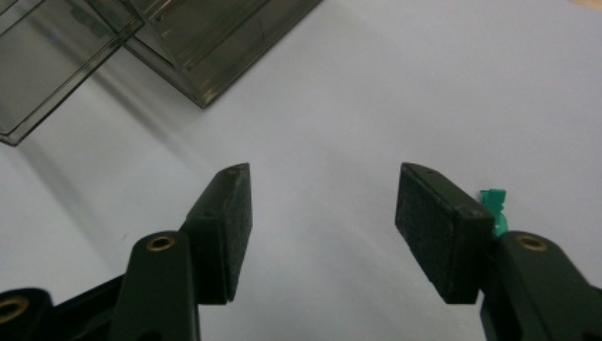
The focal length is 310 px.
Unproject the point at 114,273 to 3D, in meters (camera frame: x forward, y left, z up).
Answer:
(0.169, 0.103, -0.057)

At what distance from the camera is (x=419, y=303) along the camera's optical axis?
0.146m

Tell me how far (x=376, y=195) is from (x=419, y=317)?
62 millimetres

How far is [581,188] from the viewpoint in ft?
0.517

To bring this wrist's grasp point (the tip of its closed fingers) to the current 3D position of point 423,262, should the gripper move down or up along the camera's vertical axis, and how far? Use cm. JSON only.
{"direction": "down", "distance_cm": 1.9}

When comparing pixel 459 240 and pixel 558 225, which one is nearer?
pixel 459 240

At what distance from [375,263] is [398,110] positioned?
92 mm

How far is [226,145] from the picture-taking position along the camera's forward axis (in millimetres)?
192

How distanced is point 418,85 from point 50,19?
0.310 metres

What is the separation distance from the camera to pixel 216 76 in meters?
0.193

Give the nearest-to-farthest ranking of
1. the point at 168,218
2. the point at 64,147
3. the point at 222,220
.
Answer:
the point at 222,220, the point at 168,218, the point at 64,147

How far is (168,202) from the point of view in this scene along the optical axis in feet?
0.598

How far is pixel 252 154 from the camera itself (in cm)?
18.8

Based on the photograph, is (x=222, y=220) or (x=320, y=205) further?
(x=320, y=205)

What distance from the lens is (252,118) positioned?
19.8 centimetres

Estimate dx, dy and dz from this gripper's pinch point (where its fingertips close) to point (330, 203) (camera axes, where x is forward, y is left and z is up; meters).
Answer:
(0.058, -0.007, -0.012)

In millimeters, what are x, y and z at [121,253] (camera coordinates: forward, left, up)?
(173, 101, -47)

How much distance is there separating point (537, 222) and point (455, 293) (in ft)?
0.376

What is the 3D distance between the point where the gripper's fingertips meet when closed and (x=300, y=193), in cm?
6.3

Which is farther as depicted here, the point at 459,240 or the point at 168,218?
the point at 168,218

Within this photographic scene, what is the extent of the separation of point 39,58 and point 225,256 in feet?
0.932

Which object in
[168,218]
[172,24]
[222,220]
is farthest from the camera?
[168,218]

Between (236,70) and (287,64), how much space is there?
0.035 metres

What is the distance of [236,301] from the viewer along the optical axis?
0.512 ft

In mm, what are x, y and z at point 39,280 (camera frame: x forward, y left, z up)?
(173, 148, -62)

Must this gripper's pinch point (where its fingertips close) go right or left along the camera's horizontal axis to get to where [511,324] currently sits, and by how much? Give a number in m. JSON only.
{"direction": "right", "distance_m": 0.032}

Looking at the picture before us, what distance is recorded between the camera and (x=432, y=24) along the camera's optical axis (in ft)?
0.688
